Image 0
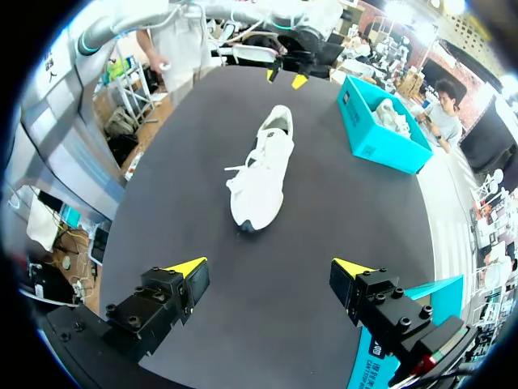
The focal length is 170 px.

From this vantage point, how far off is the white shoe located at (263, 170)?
roughly 30.7 cm

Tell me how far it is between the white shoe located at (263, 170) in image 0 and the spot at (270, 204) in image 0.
roughly 6.3 cm

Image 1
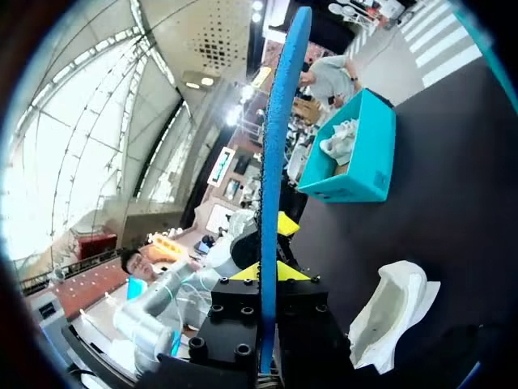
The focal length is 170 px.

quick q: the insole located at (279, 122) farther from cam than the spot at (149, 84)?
no

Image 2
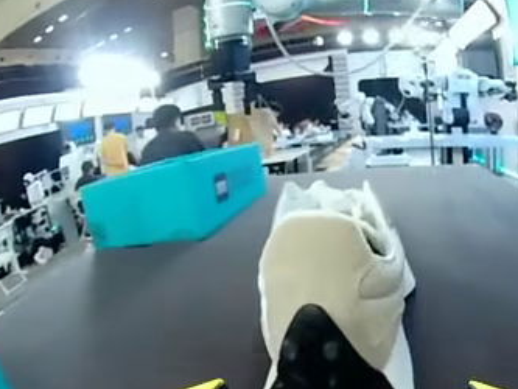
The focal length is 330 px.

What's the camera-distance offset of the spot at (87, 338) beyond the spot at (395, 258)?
roughly 13.9 cm

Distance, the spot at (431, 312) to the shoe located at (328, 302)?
roughly 16.2 cm

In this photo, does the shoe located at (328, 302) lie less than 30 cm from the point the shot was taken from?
yes

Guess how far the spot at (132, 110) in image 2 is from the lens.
roughly 669.8 cm

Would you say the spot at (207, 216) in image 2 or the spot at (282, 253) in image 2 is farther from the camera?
the spot at (207, 216) in image 2

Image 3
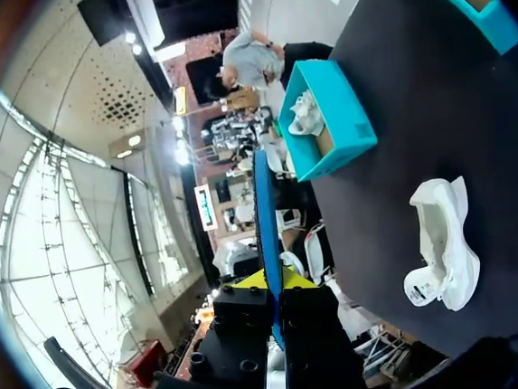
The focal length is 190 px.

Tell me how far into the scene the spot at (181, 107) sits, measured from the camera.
roughly 541.6 cm

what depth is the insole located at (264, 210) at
roughly 9.4 cm

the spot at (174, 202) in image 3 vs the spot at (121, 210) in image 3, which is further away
the spot at (174, 202) in image 3

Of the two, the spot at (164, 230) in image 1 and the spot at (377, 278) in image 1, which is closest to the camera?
the spot at (377, 278) in image 1

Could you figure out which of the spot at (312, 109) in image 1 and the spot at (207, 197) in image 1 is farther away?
the spot at (207, 197) in image 1

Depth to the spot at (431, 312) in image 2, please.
roughly 23.5 cm

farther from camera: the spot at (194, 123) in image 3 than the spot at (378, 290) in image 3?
yes

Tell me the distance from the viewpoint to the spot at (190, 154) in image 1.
roughly 639.0 cm

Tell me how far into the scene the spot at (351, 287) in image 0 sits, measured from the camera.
roughly 7.6 cm

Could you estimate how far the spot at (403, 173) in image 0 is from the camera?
roughly 48.4 cm

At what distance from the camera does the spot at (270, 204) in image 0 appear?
roughly 30.6 cm

